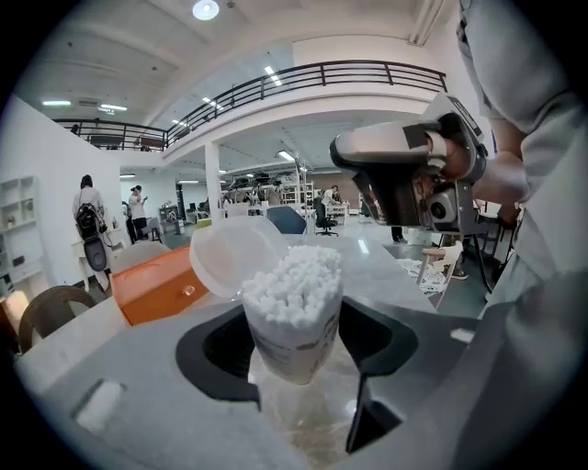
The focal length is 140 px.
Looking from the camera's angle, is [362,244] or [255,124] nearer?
[362,244]

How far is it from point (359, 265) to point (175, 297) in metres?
0.419

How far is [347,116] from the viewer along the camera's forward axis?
1.957 metres

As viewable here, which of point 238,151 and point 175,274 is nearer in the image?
point 175,274

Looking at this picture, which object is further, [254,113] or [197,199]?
[197,199]

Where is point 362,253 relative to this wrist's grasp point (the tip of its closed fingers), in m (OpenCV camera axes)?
(0.205, 0.024, 0.313)

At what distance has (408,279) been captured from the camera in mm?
260

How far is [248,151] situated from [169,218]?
3.935 metres

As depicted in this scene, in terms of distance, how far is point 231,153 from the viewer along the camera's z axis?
402.9cm

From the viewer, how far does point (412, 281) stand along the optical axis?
0.250 metres

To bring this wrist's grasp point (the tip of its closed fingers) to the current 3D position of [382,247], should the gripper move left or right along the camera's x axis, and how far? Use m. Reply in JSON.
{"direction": "right", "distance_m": 0.304}

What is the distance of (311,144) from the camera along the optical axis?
3933 mm

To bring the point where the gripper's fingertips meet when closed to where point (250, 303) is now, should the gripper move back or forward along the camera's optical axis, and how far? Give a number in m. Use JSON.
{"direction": "back", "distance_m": 0.043}

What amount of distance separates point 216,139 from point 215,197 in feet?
4.299

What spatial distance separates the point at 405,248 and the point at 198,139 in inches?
218.06

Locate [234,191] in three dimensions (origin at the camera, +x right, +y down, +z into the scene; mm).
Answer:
(-1367, -856, 2843)

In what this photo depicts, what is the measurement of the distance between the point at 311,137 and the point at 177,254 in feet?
13.754

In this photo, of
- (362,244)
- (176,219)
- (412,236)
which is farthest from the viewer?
(176,219)

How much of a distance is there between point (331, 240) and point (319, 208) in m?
3.262

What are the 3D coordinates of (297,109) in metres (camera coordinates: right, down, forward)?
(0.006, -2.096, 1.958)

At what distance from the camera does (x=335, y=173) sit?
5321 mm

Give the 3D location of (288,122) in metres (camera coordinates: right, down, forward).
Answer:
(-0.148, -2.018, 2.209)

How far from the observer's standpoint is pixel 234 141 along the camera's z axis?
10.808 ft

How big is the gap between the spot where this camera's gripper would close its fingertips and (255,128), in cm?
313.7

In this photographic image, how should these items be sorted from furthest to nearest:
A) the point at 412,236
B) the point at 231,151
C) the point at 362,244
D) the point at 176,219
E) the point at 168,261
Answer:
the point at 176,219 → the point at 231,151 → the point at 412,236 → the point at 362,244 → the point at 168,261

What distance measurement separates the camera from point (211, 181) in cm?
277.4

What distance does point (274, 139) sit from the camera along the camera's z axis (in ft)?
11.265
